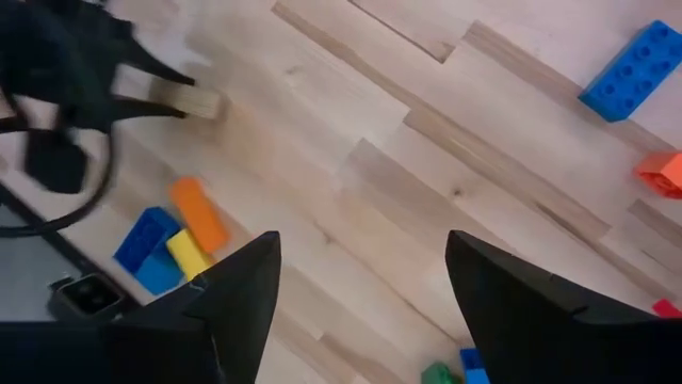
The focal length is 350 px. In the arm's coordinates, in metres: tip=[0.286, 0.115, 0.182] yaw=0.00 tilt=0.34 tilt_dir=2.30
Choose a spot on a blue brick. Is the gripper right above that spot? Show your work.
Blue brick: at (635, 73)
Where the gripper would land: (404, 188)
Offset right in the picture ≈ 0.160 m
Offset up in the picture ≈ 0.087 m
Picture right, in the arm's axes = (cos(yaw), sin(yaw)) = (cos(0.00), sin(0.00)) = (1.000, 0.000)
Picture up, in the arm's axes = (-sin(yaw), cos(yaw)) = (0.000, 1.000)
Move = offset right × picture right + offset up × picture up = 0.160 × (1.000, 0.000) + 0.087 × (0.000, 1.000) = (0.160, 0.087) m
Goal = tip + move = (0.286, 0.115) + (0.160, 0.087) = (0.446, 0.202) m
Length of the move = √(0.160² + 0.087²) = 0.182 m
Lined up (within 0.02 m)? 0.182 ≥ 0.02, so no
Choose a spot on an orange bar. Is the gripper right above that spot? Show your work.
Orange bar: at (188, 196)
Where the gripper would land: (404, 188)
Offset right in the picture ≈ -0.202 m
Offset up in the picture ≈ -0.010 m
Picture right, in the arm's axes = (cos(yaw), sin(yaw)) = (cos(0.00), sin(0.00)) = (1.000, 0.000)
Picture up, in the arm's axes = (-sin(yaw), cos(yaw)) = (0.000, 1.000)
Move = offset right × picture right + offset up × picture up = -0.202 × (1.000, 0.000) + (-0.010) × (0.000, 1.000) = (-0.202, -0.010) m
Goal = tip + move = (0.286, 0.115) + (-0.202, -0.010) = (0.084, 0.105) m
Length of the move = √((-0.202)² + (-0.010)²) = 0.202 m
Lined up (within 0.02 m)? 0.202 ≥ 0.02, so no
